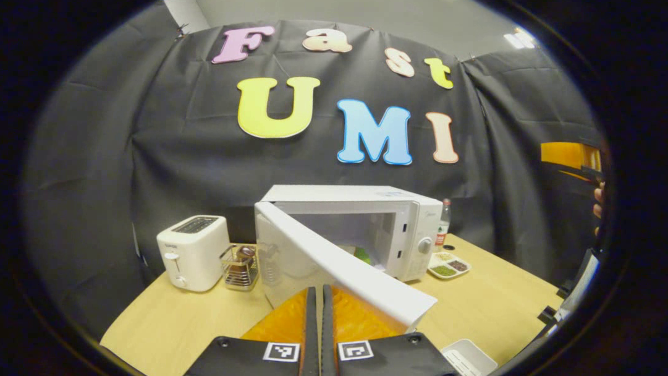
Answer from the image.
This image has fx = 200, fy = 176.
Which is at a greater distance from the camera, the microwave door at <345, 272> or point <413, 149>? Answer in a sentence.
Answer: Point <413, 149> is the more distant one.
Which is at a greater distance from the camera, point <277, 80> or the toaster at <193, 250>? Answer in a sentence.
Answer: Point <277, 80> is the more distant one.
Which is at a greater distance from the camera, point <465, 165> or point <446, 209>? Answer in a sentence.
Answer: Point <465, 165> is the more distant one.
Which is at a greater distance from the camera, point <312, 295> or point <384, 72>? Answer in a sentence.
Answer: Point <384, 72> is the more distant one.
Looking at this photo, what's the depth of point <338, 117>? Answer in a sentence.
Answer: Its depth is about 32.1 inches.
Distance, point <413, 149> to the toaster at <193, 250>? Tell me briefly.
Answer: Just about 39.2 inches.
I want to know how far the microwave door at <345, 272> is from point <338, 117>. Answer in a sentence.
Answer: The distance is about 31.5 inches.
